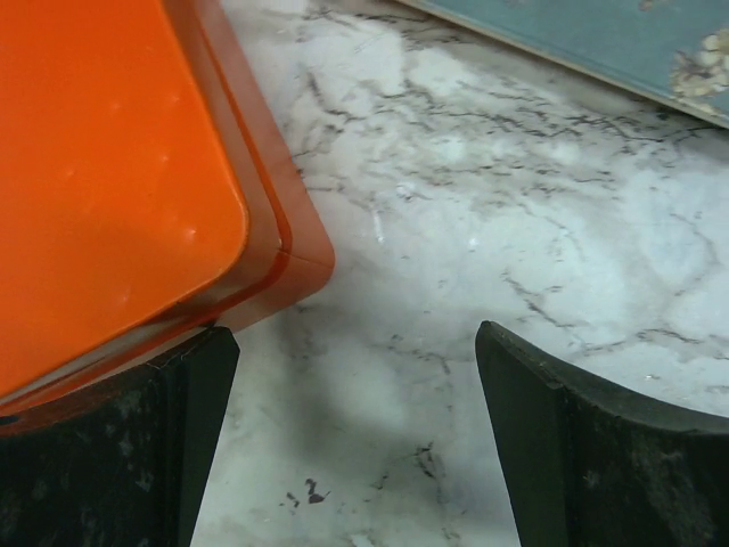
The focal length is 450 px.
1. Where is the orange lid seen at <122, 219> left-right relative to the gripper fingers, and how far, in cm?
left 5.2
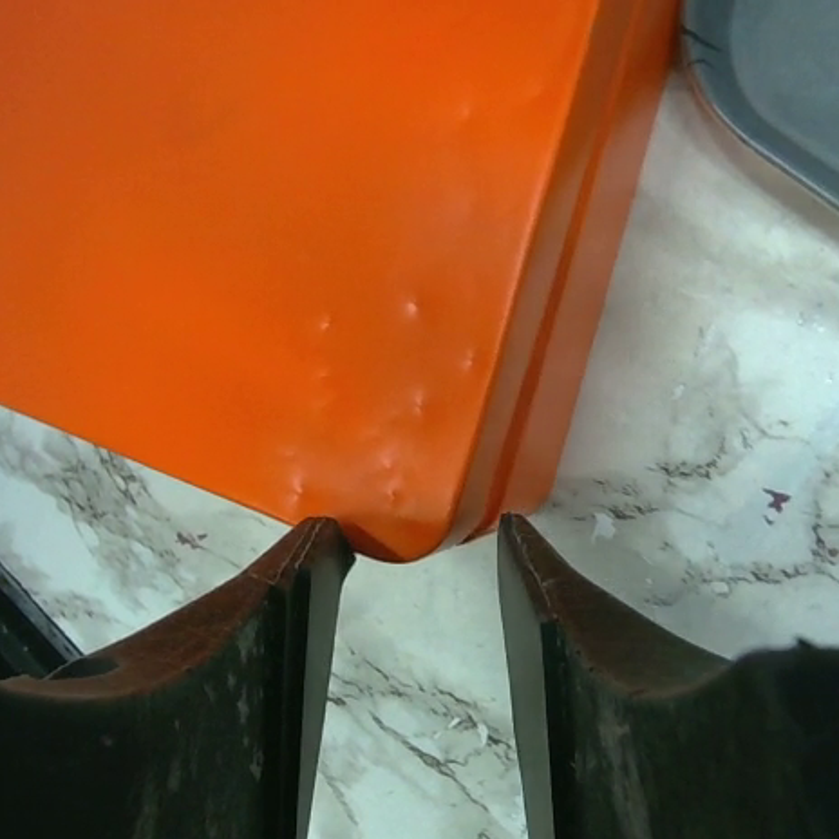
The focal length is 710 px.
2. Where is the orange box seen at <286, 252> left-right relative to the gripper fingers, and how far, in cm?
left 2.9
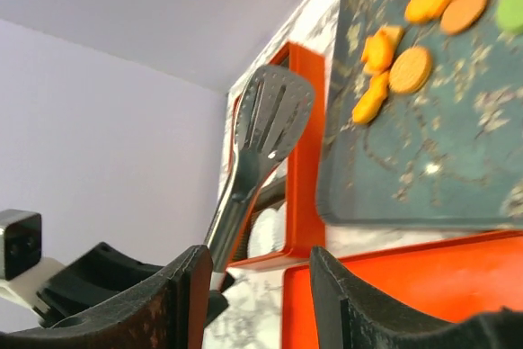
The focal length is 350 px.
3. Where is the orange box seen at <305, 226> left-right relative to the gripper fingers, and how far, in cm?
right 5.0
